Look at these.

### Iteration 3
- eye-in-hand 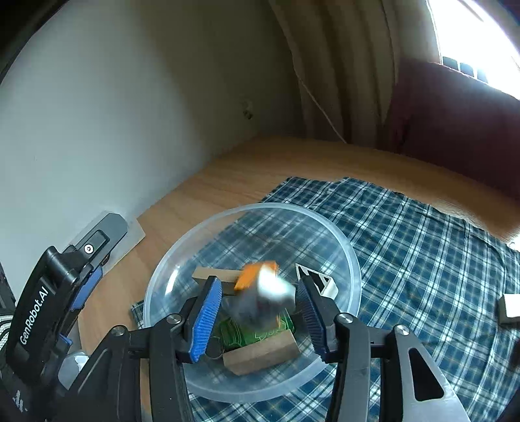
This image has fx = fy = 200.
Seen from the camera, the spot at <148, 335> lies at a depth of 0.07 m.
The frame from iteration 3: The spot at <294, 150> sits 0.46 m from the camera.
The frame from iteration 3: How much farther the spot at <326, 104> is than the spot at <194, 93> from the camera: 0.11 m.

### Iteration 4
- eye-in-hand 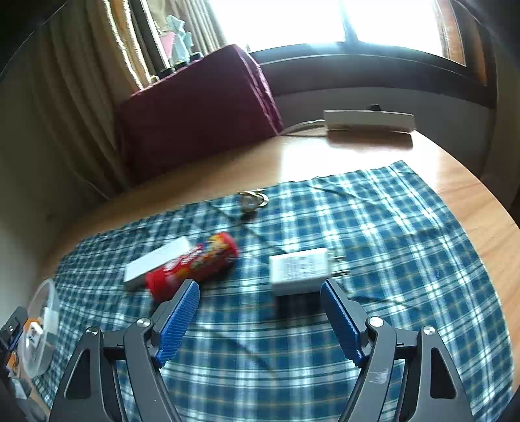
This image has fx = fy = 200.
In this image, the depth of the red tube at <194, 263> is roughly 0.16 m.
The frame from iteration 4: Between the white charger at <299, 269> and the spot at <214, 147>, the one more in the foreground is the white charger at <299, 269>.
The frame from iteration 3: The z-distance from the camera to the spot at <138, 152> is 0.40 m.
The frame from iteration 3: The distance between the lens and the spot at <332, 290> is 0.16 m.
